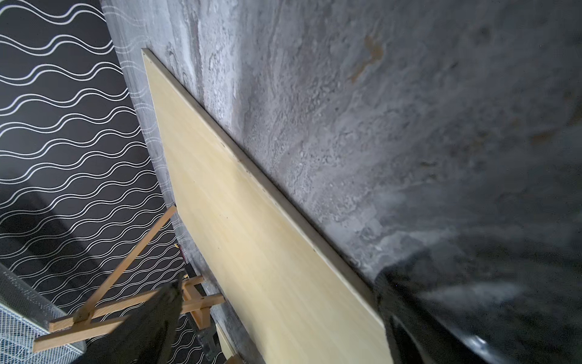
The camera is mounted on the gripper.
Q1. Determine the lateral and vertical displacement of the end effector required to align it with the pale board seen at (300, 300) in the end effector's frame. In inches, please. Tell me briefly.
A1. You'd move 0.5 in to the right and 2.0 in down.

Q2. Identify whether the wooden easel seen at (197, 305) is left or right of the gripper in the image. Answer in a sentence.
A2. Compared with the jaws, the wooden easel seen at (197, 305) is off to the left.

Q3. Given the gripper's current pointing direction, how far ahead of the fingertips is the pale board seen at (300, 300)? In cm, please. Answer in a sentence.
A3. Only counting the approach direction, the pale board seen at (300, 300) is forward of the fingertip plane by 3.3 cm.

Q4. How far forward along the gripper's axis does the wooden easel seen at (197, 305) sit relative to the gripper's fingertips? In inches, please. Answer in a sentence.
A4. Counting only the direction the gripper points, the wooden easel seen at (197, 305) is ahead of the jaw tips by 6.7 in.

